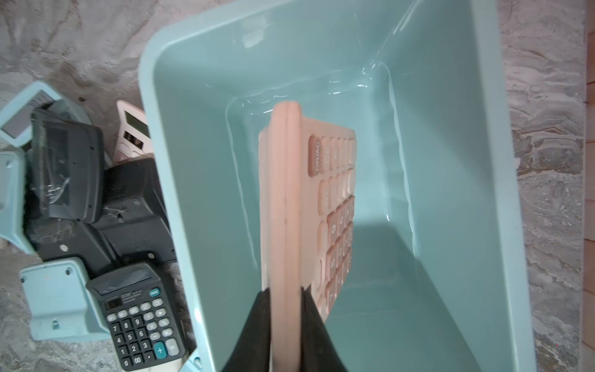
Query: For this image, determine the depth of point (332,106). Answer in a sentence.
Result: The depth of point (332,106) is 26.3 centimetres.
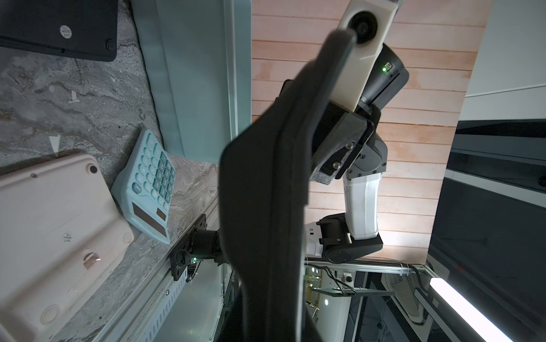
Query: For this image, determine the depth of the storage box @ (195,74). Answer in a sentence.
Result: The depth of the storage box @ (195,74) is 27.5 centimetres.
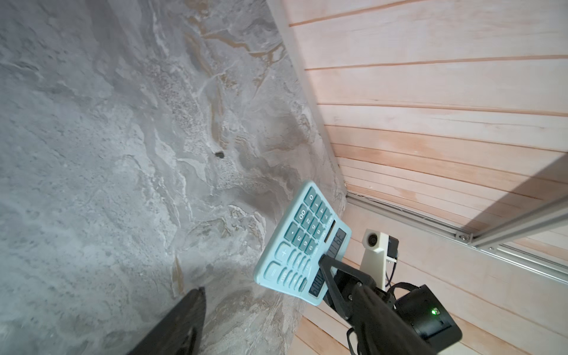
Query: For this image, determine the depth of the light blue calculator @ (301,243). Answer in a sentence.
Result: The depth of the light blue calculator @ (301,243) is 22.3 centimetres.
